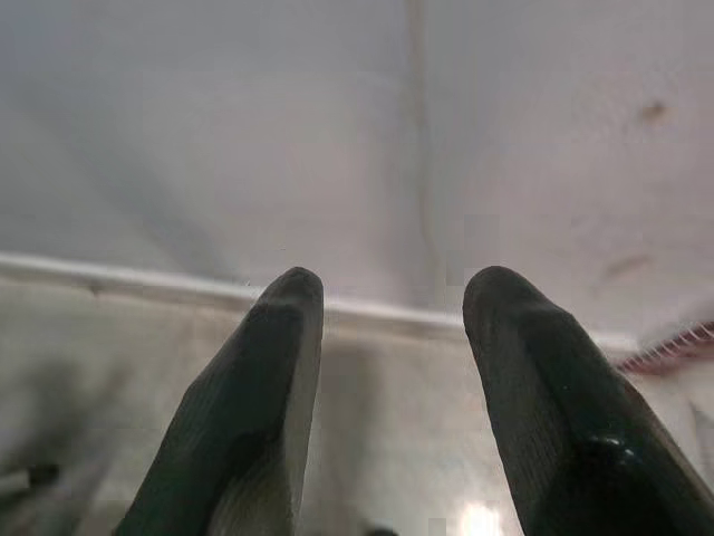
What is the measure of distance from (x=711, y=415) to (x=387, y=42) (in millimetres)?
687

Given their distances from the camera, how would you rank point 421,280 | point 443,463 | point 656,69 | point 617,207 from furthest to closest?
point 443,463
point 421,280
point 617,207
point 656,69

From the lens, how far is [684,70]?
8.70 inches

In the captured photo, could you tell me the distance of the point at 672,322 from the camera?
486 mm

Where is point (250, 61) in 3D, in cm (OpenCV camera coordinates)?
(-6.3, -11.9, 26.6)

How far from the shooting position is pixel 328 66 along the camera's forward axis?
0.845 ft

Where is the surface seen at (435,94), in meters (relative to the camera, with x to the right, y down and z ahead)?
(0.046, -0.098, 0.262)

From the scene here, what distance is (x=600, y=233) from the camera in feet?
1.183

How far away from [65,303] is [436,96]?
840mm

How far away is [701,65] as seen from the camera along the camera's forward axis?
0.712ft

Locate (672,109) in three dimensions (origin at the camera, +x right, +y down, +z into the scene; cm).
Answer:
(17.1, -8.3, 24.3)

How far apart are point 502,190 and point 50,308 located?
0.856m

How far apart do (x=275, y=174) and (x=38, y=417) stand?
71.7 cm

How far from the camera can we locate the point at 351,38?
237 millimetres

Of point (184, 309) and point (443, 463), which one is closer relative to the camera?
point (443, 463)

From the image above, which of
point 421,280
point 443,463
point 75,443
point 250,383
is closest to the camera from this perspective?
point 250,383

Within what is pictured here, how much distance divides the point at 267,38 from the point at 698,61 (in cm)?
21.8

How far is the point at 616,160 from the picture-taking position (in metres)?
0.284

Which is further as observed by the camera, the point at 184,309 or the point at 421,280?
the point at 184,309

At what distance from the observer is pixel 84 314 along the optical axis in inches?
32.39

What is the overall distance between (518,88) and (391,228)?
19.2 cm

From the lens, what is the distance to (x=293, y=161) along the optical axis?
0.351 meters

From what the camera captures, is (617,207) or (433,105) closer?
(433,105)
